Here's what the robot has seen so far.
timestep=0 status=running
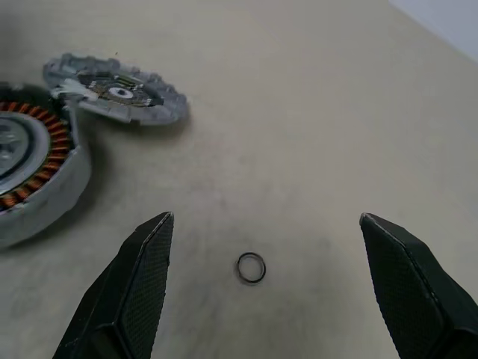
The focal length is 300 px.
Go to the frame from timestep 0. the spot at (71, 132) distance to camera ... 142 millimeters
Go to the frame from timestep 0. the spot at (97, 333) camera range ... 59 millimeters
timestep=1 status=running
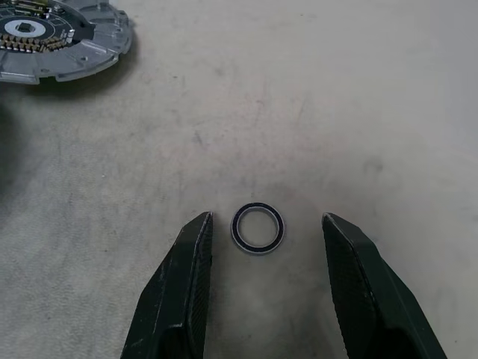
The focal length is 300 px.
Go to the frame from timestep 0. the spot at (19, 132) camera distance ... 135 millimeters
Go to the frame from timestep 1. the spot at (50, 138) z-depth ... 115 millimeters
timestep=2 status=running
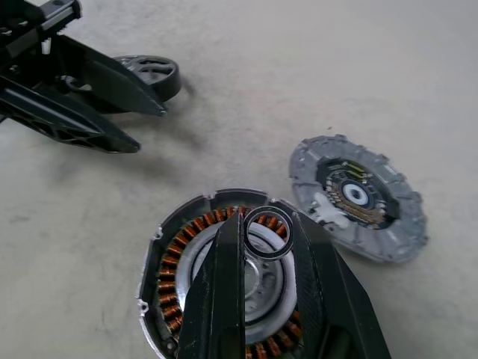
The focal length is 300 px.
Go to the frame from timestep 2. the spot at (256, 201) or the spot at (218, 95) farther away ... the spot at (218, 95)
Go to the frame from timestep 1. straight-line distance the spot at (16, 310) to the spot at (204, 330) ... 57 millimeters
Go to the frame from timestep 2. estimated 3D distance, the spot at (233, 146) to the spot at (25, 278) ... 137 millimeters
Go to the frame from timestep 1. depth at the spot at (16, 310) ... 86 millimeters
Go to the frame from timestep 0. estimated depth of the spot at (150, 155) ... 174 millimeters
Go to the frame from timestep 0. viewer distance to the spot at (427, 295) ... 66 millimeters
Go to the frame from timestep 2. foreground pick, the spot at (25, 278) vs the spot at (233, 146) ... the spot at (25, 278)
